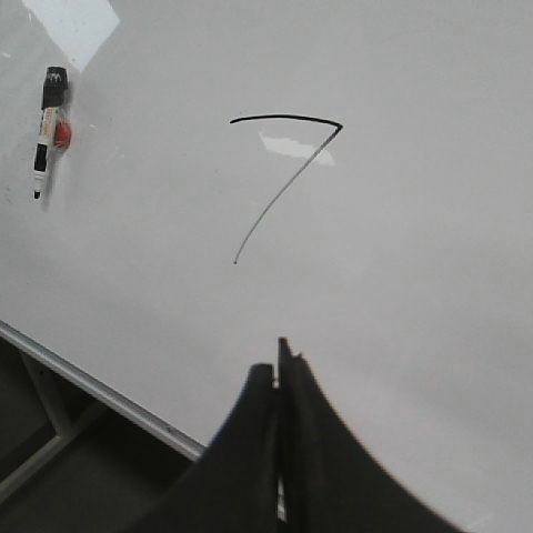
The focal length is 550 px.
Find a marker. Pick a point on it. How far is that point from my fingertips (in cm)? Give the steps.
Where the fingertips would meet: at (285, 403), depth ≈ 11.7 cm
Marker: at (57, 78), depth ≈ 57.4 cm
Forward = object depth − fingertip depth = 57.4 − 11.7 = 45.7 cm
Right of the fingertips ≈ -22.6 cm
Down from the fingertips ≈ -21.5 cm
Distance = √(forward² + right² + down²) = √(45.7² + (-22.6)² + (-21.5)²) = 55.3 cm
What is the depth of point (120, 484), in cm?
119.7
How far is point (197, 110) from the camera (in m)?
0.51
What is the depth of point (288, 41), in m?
0.46
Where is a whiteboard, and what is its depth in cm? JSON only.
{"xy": [442, 261], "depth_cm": 38.6}
